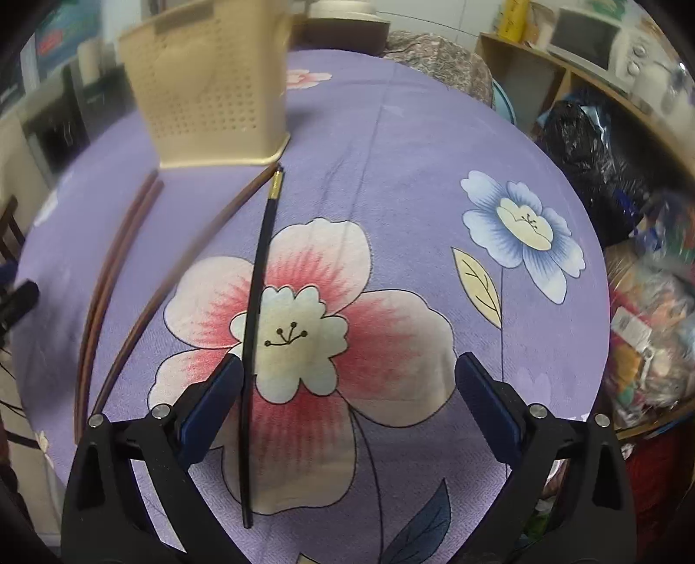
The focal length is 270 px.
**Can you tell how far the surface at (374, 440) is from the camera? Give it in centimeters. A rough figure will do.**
11

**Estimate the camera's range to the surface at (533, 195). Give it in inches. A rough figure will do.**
9

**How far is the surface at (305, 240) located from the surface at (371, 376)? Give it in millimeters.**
91

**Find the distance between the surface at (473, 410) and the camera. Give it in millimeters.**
92

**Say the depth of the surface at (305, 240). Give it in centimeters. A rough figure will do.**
16

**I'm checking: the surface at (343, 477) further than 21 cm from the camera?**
no

